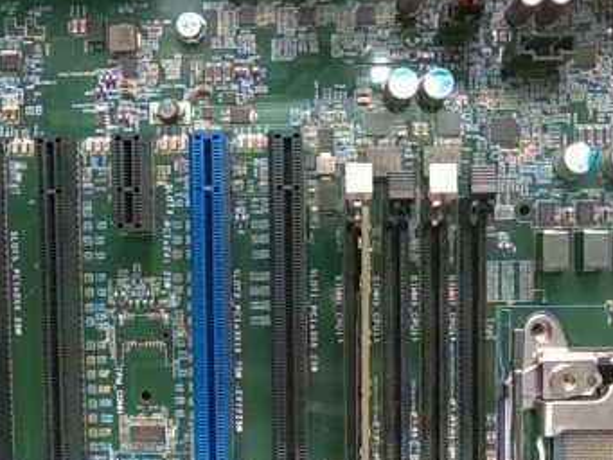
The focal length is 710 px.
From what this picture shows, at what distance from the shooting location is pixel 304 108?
0.633 ft

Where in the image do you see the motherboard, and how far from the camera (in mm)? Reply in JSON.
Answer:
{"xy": [155, 56], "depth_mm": 195}

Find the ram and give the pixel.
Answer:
(364,362)

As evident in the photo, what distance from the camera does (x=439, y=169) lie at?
0.567ft

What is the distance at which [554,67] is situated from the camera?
0.628 feet

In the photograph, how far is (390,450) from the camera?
0.187 m

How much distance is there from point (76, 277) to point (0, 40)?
0.068m

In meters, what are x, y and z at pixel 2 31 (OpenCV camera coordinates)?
(-0.082, -0.054, 0.196)

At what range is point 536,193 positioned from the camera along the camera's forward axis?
0.624 ft

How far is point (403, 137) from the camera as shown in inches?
7.54

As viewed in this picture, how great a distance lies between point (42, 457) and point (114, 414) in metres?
0.024

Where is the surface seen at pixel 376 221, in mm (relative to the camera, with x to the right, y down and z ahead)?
(19, -2, 188)

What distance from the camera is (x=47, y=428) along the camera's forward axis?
18.7cm

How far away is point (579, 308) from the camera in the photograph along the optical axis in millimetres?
188

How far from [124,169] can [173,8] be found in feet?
0.153

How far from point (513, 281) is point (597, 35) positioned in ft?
0.228
